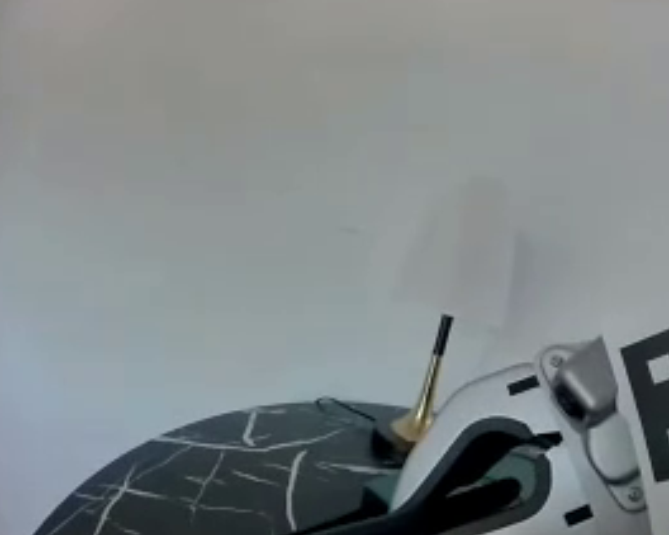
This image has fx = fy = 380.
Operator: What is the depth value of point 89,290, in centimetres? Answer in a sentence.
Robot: Measured from the camera, point 89,290 is 61.8 centimeters away.
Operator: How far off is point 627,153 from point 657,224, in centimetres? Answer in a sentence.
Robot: Between point 657,224 and point 627,153, the distance is 17.2 centimeters.
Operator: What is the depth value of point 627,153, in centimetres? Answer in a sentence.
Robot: Relative to the camera, point 627,153 sits at a depth of 67.6 centimeters.
